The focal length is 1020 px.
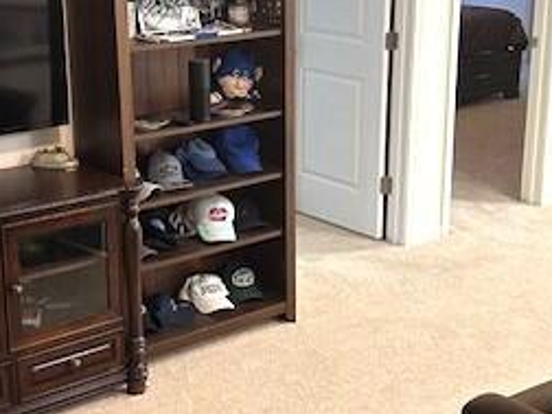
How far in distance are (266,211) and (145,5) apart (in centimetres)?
101

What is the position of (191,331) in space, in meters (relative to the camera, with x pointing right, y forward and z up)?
(-0.33, 3.94, -0.49)

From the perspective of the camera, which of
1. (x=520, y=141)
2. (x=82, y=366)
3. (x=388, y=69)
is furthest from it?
(x=520, y=141)

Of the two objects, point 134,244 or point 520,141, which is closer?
point 134,244

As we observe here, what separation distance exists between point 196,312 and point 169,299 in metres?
0.12

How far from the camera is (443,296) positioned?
4533 mm

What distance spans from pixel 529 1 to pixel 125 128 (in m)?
6.53

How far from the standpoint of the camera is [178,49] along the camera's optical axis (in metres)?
3.97

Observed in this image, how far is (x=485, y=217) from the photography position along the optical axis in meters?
5.62

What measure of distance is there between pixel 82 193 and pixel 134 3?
2.61ft

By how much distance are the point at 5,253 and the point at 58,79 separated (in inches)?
29.7

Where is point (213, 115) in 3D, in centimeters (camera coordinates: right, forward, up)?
(-24, 395, 36)

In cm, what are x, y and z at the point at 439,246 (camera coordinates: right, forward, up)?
(82, 520, -20)

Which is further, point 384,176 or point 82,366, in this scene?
point 384,176

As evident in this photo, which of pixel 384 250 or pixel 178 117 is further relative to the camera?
pixel 384 250

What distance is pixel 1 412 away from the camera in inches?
132

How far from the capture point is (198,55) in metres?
4.09

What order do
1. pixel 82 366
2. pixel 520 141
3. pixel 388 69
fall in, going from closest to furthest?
pixel 82 366
pixel 388 69
pixel 520 141

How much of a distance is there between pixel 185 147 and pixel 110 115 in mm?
505

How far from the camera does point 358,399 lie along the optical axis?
3618 millimetres

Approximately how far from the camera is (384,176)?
516 cm

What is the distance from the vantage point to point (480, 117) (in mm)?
8003

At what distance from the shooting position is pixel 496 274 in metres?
4.79
